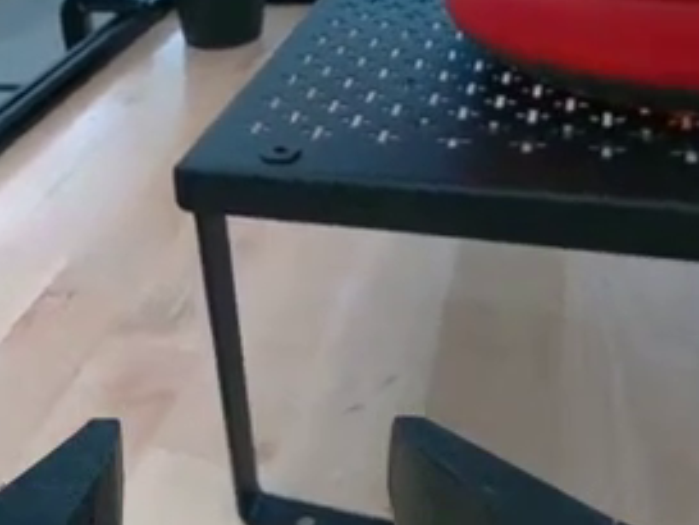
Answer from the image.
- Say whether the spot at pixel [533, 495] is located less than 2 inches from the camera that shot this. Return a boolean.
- False
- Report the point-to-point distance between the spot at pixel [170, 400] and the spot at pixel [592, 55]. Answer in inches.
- 8.1 inches.
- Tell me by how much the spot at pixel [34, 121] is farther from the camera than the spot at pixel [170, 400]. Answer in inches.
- 9.2 inches.
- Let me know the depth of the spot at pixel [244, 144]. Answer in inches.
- 7.9 inches.
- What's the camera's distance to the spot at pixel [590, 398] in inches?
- 12.8 inches.
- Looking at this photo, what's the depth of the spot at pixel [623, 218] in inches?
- 6.9 inches.
